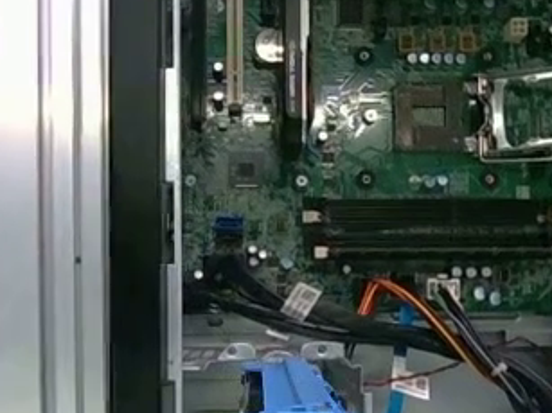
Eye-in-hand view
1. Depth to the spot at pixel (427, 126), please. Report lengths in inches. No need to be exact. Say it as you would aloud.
seventeen inches
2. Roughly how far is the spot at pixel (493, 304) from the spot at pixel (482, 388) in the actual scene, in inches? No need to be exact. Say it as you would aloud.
two inches
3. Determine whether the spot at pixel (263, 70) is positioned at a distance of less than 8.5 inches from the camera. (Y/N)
N
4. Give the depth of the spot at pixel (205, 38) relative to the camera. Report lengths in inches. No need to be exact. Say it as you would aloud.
seventeen inches
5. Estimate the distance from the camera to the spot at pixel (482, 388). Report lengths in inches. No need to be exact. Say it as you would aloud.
seventeen inches
